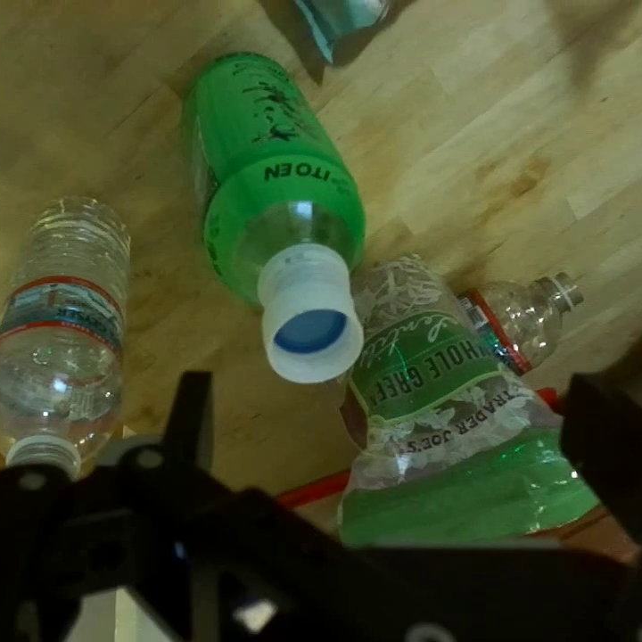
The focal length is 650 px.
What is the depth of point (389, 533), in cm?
30.8
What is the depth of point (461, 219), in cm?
44.4
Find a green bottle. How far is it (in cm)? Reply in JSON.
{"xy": [279, 201], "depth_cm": 23.1}
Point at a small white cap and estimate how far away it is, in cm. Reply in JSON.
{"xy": [311, 324], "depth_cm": 21.7}
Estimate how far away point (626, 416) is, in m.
0.134
